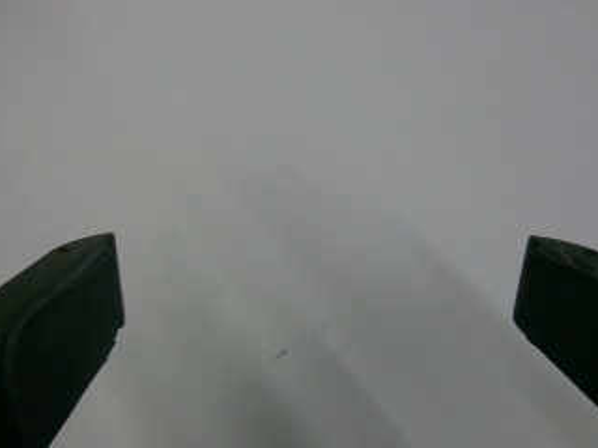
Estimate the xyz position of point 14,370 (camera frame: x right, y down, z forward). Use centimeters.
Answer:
(-3.8, 2.0, 5.2)

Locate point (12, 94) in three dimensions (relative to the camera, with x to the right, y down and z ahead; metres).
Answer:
(-0.143, -0.065, 0.196)

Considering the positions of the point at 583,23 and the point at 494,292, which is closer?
the point at 494,292

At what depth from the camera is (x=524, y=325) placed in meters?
0.094

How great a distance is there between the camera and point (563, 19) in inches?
10.28

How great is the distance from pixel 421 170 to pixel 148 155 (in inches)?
4.95

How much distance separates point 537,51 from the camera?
0.243 m

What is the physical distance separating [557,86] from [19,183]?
0.276m

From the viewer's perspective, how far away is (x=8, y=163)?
6.90 inches

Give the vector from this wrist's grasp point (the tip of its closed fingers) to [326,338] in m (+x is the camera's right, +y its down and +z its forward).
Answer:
(0.005, 0.035, 0.035)

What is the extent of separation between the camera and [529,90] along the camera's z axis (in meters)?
0.225

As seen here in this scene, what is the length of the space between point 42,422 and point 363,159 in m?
0.160

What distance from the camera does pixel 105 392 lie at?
0.435 feet

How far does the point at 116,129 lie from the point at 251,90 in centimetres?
6.9

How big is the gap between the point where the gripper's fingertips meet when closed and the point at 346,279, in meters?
0.052

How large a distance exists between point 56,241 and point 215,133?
0.083m

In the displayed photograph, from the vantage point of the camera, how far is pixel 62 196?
6.64 inches

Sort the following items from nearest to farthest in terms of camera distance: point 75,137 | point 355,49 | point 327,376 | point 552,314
point 552,314, point 327,376, point 75,137, point 355,49

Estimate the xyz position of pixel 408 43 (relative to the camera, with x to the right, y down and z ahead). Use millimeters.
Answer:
(63, -105, 237)

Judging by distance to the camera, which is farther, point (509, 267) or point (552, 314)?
point (509, 267)

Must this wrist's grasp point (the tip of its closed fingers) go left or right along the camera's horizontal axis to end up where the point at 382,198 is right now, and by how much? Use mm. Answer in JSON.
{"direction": "right", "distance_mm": 32}

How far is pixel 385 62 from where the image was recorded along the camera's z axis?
0.746 ft

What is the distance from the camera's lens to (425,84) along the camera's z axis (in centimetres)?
22.0

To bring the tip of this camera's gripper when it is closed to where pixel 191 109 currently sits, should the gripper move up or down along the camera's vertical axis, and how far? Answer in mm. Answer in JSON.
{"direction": "up", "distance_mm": 63}

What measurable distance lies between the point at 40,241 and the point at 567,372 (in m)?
0.175

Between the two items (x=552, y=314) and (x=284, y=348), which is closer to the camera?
(x=552, y=314)

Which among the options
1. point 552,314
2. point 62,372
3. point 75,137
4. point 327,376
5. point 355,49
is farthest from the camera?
point 355,49
